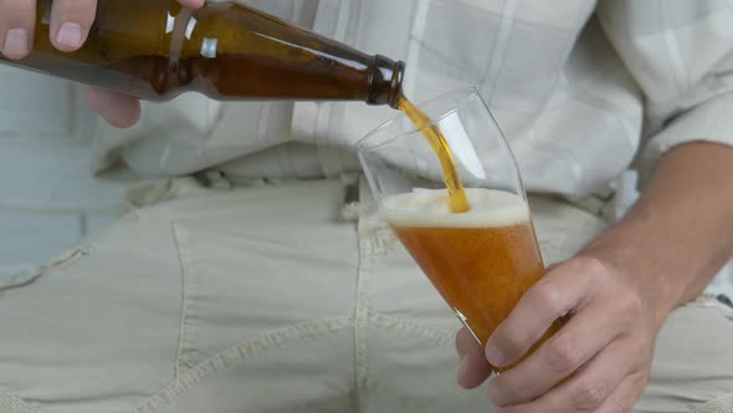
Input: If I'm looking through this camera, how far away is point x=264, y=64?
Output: 0.933 m.
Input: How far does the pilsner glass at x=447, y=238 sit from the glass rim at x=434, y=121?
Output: 0.068 m.
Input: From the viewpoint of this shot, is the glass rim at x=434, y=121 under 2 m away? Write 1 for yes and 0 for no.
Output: 1
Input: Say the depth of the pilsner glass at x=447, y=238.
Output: 0.885 m.
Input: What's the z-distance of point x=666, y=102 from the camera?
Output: 1.245 m.
